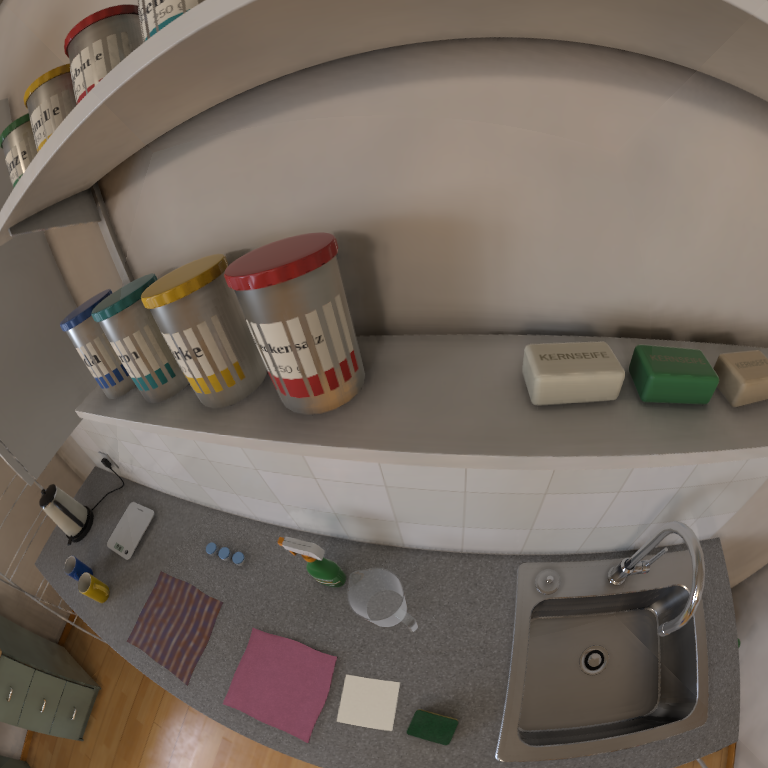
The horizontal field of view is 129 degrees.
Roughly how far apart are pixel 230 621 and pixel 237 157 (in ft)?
3.294

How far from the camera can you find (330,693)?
0.544 meters

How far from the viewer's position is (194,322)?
279 millimetres

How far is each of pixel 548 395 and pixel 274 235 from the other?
32.7cm

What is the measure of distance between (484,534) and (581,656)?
510 mm

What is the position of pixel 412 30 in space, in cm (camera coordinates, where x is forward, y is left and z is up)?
(15.3, -2.1, 25.9)

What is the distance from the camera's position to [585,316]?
1.086 feet

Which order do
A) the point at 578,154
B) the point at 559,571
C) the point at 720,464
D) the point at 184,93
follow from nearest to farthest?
the point at 184,93, the point at 578,154, the point at 720,464, the point at 559,571

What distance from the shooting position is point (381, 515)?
0.719 m

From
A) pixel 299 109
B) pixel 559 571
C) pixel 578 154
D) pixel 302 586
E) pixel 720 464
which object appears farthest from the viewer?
pixel 302 586

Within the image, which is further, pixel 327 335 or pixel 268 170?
pixel 268 170

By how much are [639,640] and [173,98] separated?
136.2 cm

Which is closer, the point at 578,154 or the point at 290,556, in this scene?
the point at 578,154

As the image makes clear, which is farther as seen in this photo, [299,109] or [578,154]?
[299,109]

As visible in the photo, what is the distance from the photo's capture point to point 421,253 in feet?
1.092

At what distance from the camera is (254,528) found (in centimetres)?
93.0

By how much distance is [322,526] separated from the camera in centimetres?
84.1

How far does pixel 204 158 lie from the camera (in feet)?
0.964

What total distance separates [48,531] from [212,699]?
200.8cm

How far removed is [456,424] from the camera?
271 millimetres

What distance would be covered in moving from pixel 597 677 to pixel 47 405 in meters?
1.443

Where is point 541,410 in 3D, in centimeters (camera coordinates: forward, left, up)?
(26.5, -13.2, -2.2)

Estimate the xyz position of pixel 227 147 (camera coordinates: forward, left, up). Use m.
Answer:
(0.283, 0.171, 0.258)
